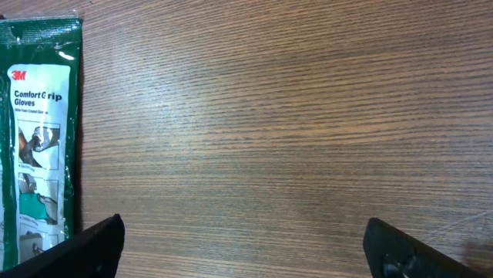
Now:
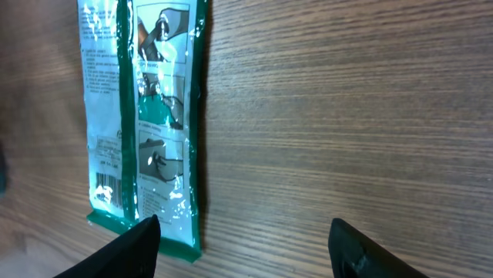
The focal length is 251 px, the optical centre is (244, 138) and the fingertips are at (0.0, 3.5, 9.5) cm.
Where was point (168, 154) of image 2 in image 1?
[44, 246]
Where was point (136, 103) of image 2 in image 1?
[17, 199]
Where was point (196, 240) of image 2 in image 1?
out of view
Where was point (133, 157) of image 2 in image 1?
[14, 247]
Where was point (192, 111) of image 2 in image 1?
[66, 207]
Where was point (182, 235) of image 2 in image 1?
out of view
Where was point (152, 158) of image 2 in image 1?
[32, 249]
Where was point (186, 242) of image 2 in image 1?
out of view
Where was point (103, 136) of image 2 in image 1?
out of view
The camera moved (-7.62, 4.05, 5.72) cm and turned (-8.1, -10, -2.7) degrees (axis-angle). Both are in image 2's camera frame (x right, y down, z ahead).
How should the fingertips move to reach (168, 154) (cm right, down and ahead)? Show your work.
Same point in image 1: (44, 246)
Lens distortion: small
Corrected for the turn = (44, 246) rotated by (8.1, 10, 2.7) degrees = (111, 190)
Parallax in x = 111 − 168 = -57 px
Pixels from centre = 111 − 244 = -133 px
Depth = (focal length × move right − pixels from centre × move ahead) ÷ parallax = (251 × (-7.62) − (-133) × 5.72) ÷ (-57) = (-1912.62 − (-760.76)) ÷ (-57) = -1151.86 ÷ (-57) = 20.2 cm
Right of the camera = (x − centre x) × depth ÷ focal length = (168 − 244) × 20.2 ÷ 251 = -6.1 cm
Down from the camera = (y − centre y) × depth ÷ focal length = (154 − 138) × 20.2 ÷ 251 = 1.3 cm
From the fingertips = (right, down, depth) − fingertips = (-6.1, 1.3, 20.2) − (0.0, 3.5, 9.5) = (-6.1, -2.2, 10.7) cm
Between the fingers? no
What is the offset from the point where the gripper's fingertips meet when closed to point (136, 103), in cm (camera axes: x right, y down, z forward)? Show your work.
Same point in image 1: (17, 199)
Lens distortion: small
Corrected for the turn = (17, 199) rotated by (8.1, 10, 2.7) degrees = (88, 149)
Parallax in x = 88 − 136 = -48 px
Pixels from centre = 88 − 244 = -156 px
Depth = (focal length × move right − pixels from centre × move ahead) ÷ parallax = (251 × (-7.62) − (-156) × 5.72) ÷ (-48) = (-1912.62 − (-892.32)) ÷ (-48) = -1020.3 ÷ (-48) = 21.3 cm
Right of the camera = (x − centre x) × depth ÷ focal length = (136 − 244) × 21.3 ÷ 251 = -9.2 cm
Down from the camera = (y − centre y) × depth ÷ focal length = (103 − 138) × 21.3 ÷ 251 = -3.0 cm
From the fingertips = (right, down, depth) − fingertips = (-9.2, -3.0, 21.3) − (0.0, 3.5, 9.5) = (-9.2, -6.5, 11.8) cm
Between the fingers? no
